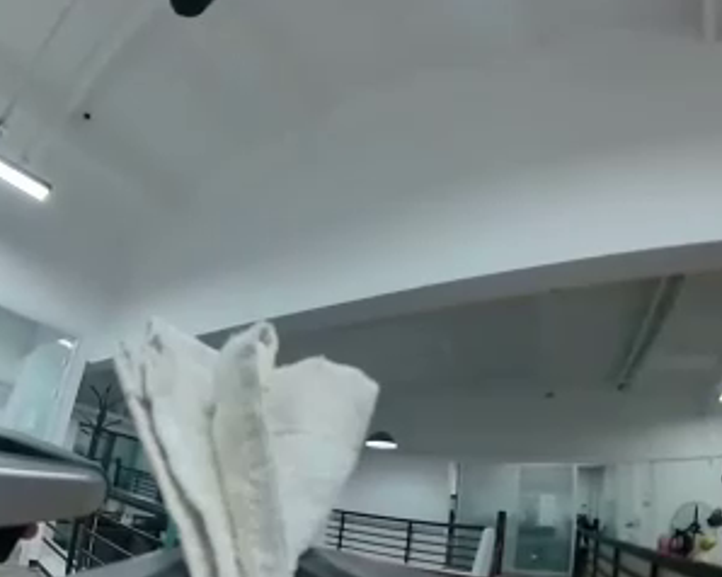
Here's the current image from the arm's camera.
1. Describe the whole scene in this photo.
A pale, folded piece of fabric stands up in the foreground, with part of a grey object at the left edge. Behind it is a large indoor space with a white ceiling, dark railings, a hanging lamp and a glass door. The camera is tilted upward, so the ceiling fills much of the view.
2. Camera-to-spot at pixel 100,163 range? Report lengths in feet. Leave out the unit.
8.9
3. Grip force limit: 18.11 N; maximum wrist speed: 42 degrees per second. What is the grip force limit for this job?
18.11 N
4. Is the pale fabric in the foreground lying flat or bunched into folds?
It is bunched into upright folds.
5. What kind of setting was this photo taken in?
It was taken indoors, in a large room with a high white ceiling and dark railings.
